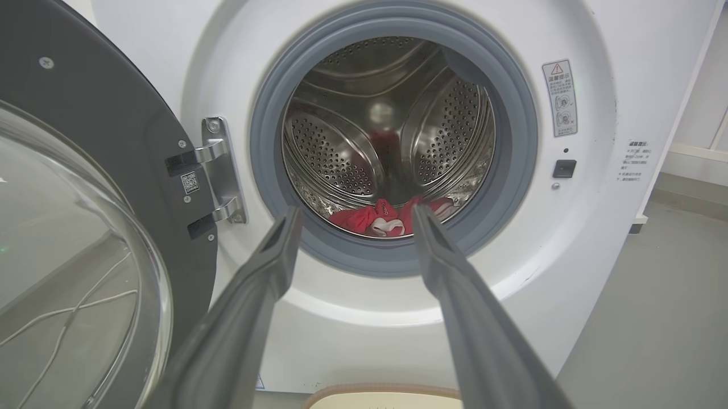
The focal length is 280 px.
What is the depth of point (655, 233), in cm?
101.8
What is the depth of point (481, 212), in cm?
38.0
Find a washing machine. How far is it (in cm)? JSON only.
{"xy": [241, 109], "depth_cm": 31.9}
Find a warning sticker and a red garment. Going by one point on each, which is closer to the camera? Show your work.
Warning sticker: at (557, 70), depth ≈ 28.1 cm
Red garment: at (355, 220), depth ≈ 53.4 cm
Depths: 28.1 < 53.4
Answer: warning sticker
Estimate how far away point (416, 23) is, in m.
0.267
